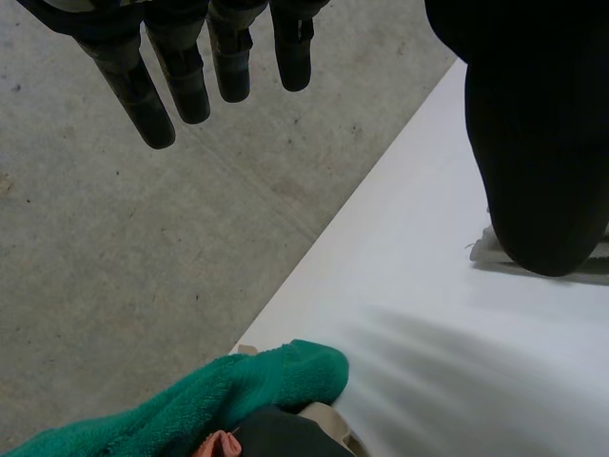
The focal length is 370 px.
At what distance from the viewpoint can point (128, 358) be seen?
567 millimetres

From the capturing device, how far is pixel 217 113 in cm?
62.3

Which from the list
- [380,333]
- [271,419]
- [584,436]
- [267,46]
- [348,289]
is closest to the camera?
[584,436]

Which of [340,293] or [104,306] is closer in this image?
[340,293]

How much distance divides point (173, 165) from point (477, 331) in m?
0.51

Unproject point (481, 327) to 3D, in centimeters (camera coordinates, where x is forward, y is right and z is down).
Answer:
(25.0, 11.9, 6.5)

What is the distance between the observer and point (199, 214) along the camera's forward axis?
60.9 cm

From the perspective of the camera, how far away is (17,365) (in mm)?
516

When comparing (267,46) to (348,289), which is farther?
(267,46)

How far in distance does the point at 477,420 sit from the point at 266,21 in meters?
0.68

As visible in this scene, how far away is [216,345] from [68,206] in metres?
0.31

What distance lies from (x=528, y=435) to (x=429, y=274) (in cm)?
16.3

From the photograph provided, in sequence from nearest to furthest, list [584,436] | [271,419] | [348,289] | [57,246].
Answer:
[584,436] → [271,419] → [348,289] → [57,246]

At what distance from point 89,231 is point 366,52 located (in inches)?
23.28

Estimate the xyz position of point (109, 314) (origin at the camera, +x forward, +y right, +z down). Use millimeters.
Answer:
(558, -294, 125)

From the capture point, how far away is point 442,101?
676 millimetres

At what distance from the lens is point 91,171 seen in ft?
1.82

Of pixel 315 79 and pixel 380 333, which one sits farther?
pixel 315 79

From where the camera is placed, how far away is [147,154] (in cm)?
58.3

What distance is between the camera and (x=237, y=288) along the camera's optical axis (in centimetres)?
62.9

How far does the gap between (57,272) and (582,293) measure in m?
0.61

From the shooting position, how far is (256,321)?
62.4 cm

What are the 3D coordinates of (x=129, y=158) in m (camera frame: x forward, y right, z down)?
(0.574, -0.271, -0.113)
